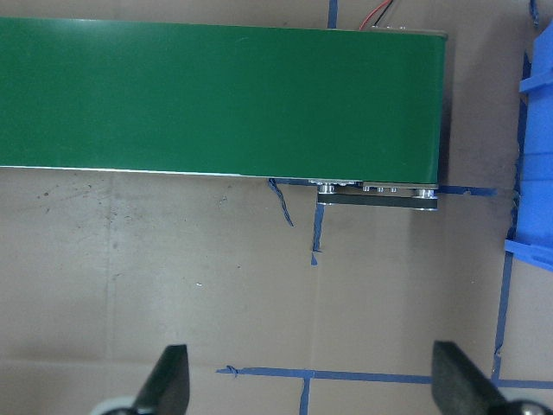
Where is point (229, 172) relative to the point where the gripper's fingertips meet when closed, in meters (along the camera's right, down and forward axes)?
(-0.062, -0.093, 0.251)

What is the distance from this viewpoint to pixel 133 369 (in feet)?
1.634

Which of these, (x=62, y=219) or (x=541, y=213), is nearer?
(x=541, y=213)

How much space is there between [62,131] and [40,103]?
3.7cm

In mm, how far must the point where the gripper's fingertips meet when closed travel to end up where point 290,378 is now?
374

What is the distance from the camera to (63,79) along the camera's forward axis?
407mm

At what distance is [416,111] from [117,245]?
37.5cm

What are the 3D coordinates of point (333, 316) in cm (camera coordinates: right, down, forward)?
(6.8, 13.5, 49.7)

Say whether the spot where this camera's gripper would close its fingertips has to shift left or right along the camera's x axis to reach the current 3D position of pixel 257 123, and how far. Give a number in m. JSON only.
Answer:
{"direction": "left", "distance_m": 0.033}

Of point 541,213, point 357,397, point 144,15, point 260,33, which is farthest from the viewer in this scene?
point 357,397

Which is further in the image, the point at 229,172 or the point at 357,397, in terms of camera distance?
the point at 357,397

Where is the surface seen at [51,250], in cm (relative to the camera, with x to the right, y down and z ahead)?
(-27.6, 5.2, 48.7)

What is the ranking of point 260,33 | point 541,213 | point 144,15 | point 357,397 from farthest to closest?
point 357,397 → point 144,15 → point 541,213 → point 260,33

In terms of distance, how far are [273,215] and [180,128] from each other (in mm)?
152

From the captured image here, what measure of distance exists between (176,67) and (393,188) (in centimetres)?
25.4

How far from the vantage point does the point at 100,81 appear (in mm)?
407

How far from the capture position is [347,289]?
19.47 inches

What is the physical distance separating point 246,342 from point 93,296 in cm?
19.6

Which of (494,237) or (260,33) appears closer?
(260,33)

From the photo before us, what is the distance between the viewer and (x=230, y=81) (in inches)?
16.07

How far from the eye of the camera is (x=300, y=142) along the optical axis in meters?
0.412

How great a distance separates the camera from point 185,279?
0.492 metres

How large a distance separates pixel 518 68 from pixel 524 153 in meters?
0.102

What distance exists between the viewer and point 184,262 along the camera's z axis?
49.0 centimetres

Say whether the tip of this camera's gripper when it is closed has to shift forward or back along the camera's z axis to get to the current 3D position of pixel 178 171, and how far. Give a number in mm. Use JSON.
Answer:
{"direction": "forward", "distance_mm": 250}

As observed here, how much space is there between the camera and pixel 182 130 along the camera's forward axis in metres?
0.410

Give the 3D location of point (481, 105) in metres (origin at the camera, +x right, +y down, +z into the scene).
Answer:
(0.244, -0.123, 0.482)
